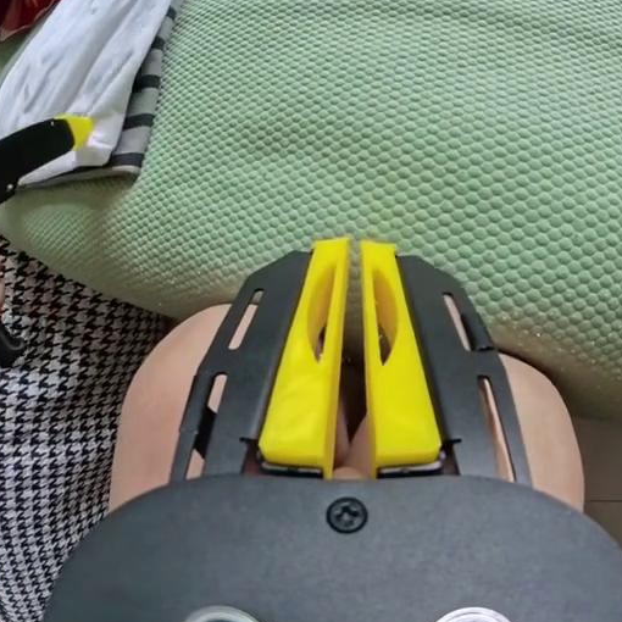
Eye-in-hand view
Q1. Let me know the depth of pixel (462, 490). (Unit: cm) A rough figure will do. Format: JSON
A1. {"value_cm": 5}

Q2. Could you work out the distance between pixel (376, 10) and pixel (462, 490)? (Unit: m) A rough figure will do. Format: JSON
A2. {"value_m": 0.26}

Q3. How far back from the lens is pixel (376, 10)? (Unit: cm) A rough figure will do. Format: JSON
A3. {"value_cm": 16}

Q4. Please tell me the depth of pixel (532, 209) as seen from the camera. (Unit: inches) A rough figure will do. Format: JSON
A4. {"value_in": 5}

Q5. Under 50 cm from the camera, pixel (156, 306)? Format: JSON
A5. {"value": true}

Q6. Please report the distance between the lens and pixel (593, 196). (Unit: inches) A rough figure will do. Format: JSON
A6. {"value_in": 5}

